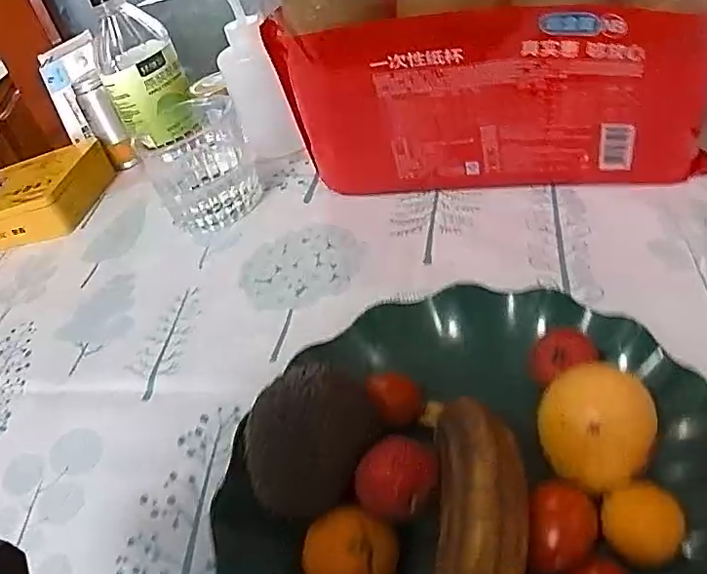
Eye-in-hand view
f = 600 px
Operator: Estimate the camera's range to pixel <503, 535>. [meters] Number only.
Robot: 0.192
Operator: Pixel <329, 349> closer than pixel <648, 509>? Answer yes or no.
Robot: no
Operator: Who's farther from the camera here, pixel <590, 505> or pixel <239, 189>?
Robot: pixel <239, 189>
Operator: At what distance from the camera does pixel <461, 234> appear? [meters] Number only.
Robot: 0.397
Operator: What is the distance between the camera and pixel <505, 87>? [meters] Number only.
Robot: 0.357
